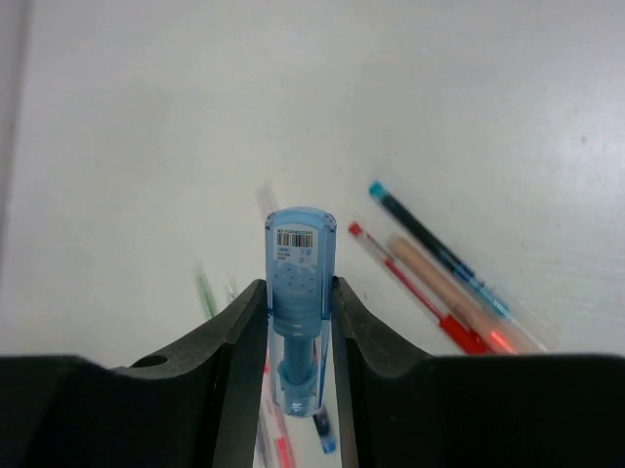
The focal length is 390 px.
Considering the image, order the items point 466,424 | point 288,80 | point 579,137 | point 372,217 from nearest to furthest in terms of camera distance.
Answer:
point 466,424, point 579,137, point 372,217, point 288,80

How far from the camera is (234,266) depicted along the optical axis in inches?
12.35

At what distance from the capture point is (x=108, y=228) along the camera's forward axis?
1.295 feet

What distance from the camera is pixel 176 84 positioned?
351 mm

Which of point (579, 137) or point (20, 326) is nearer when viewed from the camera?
point (579, 137)

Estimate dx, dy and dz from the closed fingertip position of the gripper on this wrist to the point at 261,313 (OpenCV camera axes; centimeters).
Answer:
(-1.1, 0.4, -3.4)

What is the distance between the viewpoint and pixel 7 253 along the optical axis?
497mm

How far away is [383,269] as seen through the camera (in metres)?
0.254

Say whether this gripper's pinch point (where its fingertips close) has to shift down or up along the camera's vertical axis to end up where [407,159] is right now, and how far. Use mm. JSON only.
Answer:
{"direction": "up", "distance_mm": 69}

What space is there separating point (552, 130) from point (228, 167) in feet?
0.755

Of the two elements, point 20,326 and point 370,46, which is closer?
point 370,46

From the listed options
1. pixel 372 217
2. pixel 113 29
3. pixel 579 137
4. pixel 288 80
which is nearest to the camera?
pixel 579 137

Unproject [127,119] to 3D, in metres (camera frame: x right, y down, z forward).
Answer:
(-0.188, -0.118, 0.384)

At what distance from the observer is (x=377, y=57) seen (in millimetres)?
259

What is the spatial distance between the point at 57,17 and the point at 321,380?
0.531 metres

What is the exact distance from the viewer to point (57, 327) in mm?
438

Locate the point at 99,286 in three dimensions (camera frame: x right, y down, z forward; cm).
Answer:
(-22.5, 5.2, 40.1)

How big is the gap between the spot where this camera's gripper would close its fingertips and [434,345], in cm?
12.8

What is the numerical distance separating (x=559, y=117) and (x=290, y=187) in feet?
0.572

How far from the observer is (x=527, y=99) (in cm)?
21.6

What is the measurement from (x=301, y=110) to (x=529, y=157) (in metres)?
0.157

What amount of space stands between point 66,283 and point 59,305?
30mm

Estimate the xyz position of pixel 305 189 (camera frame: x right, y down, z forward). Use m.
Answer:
(-0.007, -0.035, 0.284)

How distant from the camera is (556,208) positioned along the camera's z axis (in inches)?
8.18

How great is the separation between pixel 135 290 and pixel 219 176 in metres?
0.147

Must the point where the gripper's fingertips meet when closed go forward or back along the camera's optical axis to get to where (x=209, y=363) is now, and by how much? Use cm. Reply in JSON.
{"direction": "back", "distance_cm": 7.7}

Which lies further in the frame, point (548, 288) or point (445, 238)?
point (445, 238)
